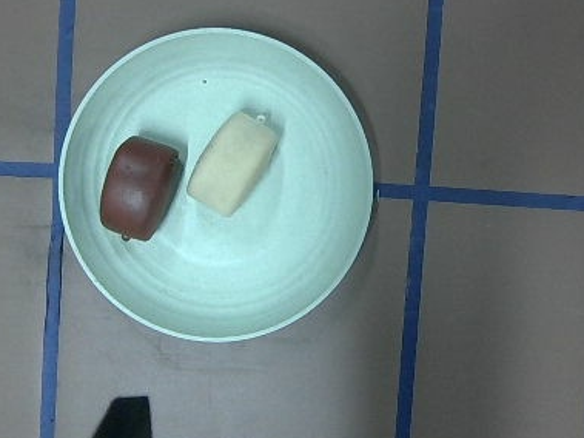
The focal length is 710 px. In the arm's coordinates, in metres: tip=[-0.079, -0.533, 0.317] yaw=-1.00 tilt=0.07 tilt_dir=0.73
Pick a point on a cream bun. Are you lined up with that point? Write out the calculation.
Cream bun: at (233, 162)
Where the gripper would land: (334, 225)
Error right in the picture ≈ -0.063 m
Error up in the picture ≈ 0.042 m
Picture right, in the arm's axes = (cos(yaw), sin(yaw)) = (cos(-1.00), sin(-1.00)) = (0.540, -0.841)
Picture up, in the arm's axes = (-sin(yaw), cos(yaw)) = (0.841, 0.540)
Move = error right × picture right + error up × picture up = -0.063 × (0.540, -0.841) + 0.042 × (0.841, 0.540) = (0.001, 0.076) m
Goal = tip + move = (-0.079, -0.533) + (0.001, 0.076) = (-0.078, -0.457) m
Distance to move = √(0.001² + 0.076²) = 0.076 m
Lined up (within 0.02 m)? 0.076 ≥ 0.02, so no
